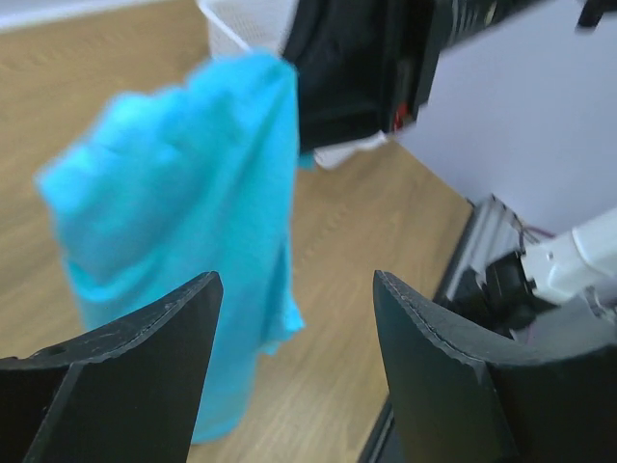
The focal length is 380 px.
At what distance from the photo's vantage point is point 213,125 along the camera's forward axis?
0.179 meters

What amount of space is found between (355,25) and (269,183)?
0.277 ft

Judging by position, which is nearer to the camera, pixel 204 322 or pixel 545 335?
pixel 204 322

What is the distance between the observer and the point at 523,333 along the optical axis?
62.6 centimetres

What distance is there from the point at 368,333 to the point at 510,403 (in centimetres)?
46.5

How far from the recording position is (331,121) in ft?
0.699

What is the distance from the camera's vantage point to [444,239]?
672 millimetres

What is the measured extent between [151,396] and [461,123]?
2.539ft

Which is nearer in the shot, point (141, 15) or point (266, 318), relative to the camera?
point (266, 318)

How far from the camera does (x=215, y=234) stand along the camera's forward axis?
0.689 feet

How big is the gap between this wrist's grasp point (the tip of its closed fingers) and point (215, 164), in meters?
0.079

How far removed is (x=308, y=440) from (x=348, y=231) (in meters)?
0.295

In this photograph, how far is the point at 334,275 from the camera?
52.6cm

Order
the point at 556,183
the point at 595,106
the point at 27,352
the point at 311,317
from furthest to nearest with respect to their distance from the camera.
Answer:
the point at 556,183, the point at 595,106, the point at 311,317, the point at 27,352

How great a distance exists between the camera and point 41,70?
496 millimetres

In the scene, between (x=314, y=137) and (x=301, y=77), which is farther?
(x=314, y=137)

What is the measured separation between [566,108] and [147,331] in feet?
2.512

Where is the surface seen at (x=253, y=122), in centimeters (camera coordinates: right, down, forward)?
(-2.8, -5.4, 17.8)

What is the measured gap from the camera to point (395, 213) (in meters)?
0.651

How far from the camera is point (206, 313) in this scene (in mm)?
130

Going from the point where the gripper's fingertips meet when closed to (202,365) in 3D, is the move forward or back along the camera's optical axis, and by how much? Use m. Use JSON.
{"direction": "back", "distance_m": 0.024}

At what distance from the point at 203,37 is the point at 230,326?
24.50 inches

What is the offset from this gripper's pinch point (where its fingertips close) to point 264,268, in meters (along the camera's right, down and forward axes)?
(-0.022, 0.003, 0.074)

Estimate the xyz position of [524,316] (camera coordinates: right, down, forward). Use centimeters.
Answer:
(26.9, 10.1, 47.1)

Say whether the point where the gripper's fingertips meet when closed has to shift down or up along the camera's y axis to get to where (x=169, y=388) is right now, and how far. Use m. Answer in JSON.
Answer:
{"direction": "down", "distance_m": 0.023}

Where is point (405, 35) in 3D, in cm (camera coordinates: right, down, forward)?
(4.4, -9.5, 17.6)

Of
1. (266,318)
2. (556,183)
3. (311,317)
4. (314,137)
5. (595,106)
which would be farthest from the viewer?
(556,183)
